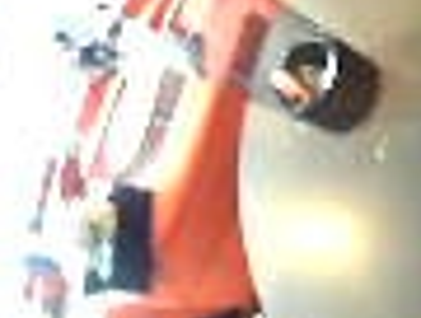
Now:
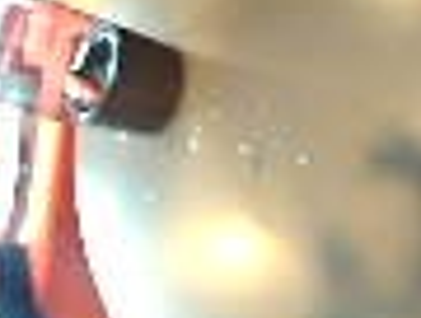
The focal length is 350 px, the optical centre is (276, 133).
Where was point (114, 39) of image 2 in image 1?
[332, 51]
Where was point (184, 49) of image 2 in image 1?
[382, 65]
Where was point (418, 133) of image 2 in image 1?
out of view
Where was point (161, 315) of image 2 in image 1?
[308, 292]
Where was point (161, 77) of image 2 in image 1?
[359, 88]
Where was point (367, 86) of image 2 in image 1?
out of view
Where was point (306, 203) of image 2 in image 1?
out of view
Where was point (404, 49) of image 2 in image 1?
out of view
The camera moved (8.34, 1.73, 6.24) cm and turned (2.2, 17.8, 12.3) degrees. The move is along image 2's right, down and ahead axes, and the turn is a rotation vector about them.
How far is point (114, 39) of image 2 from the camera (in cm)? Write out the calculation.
In image 1: (332, 51)
Lens distortion: too large to triangulate
Estimated depth: about 33.9 cm
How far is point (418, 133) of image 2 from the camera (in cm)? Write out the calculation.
In image 1: out of view, so can't triangulate
Estimated depth: about 23.6 cm
